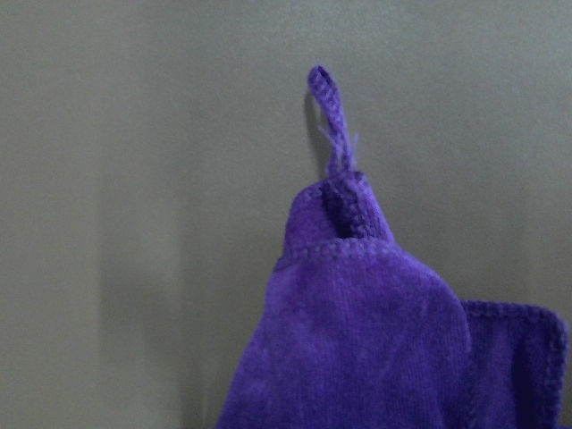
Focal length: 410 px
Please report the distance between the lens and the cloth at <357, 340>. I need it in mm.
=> about 132 mm
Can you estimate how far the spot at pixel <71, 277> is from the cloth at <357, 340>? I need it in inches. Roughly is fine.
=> about 4 in
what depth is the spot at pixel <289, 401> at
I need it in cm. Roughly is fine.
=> about 13 cm
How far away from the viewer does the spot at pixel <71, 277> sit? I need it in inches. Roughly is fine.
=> about 6 in
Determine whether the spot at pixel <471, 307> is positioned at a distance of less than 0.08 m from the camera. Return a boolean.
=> false
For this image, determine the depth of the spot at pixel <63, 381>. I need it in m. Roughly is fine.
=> about 0.16 m
